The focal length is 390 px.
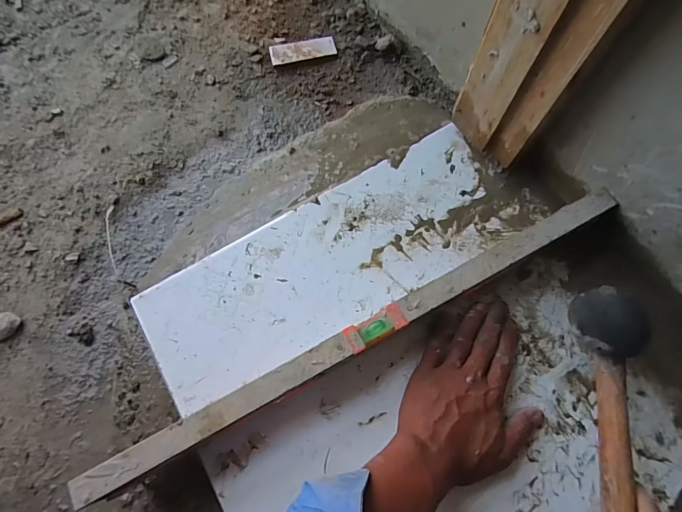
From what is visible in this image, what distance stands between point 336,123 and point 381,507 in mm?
465

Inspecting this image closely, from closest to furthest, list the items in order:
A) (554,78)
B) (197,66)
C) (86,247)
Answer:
(554,78) → (86,247) → (197,66)

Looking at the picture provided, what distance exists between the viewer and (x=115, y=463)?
328 millimetres

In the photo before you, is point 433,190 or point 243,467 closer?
point 243,467

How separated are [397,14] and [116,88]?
433 mm

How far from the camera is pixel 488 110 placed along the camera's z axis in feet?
1.43

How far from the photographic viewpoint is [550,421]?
1.290ft

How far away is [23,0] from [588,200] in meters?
0.91

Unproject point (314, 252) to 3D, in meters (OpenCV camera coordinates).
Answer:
(-0.031, -0.004, 0.456)

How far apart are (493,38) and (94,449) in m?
0.60

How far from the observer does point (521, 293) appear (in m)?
0.44

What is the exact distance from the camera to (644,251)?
0.41 m

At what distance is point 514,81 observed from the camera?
384 mm

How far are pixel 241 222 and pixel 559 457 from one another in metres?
0.43

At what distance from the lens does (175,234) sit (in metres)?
0.51

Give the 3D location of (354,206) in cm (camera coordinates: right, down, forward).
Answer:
(1.6, -6.1, 47.5)

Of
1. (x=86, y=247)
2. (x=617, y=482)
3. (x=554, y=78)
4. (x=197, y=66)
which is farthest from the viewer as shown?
(x=197, y=66)

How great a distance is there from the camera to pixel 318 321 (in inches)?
16.86

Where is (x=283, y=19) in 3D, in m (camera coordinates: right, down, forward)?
(-0.093, -0.383, 0.627)

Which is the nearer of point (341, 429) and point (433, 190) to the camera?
point (341, 429)

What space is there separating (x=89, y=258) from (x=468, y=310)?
1.553 feet

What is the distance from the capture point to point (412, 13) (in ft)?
1.75
